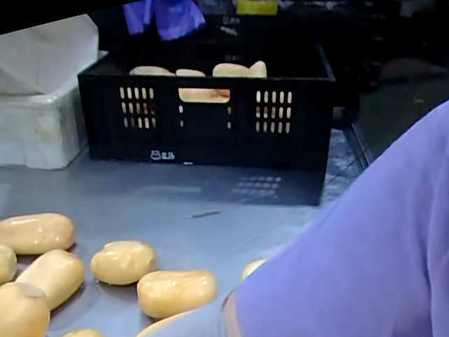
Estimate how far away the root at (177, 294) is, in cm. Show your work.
Edge pixels: (137, 298), (217, 284)
True span ≈ 12.0 cm
Apparent span = √((217 - 137)² + (298 - 284)²) = 81 px
Focal length ≈ 430 px
Depth = focal length × true span / apparent span = 430 × 12.0 / 81 = 63.7 cm
